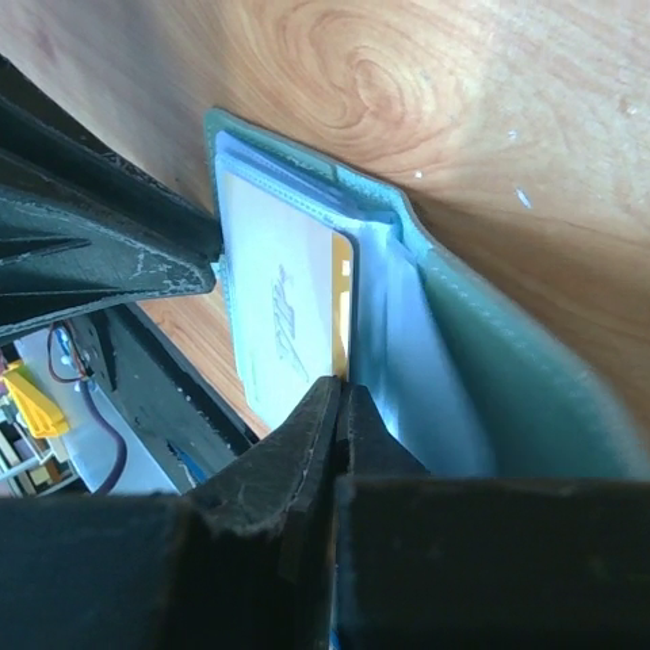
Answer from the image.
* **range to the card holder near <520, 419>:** 11 centimeters
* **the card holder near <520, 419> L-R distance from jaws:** 4 centimeters to the right
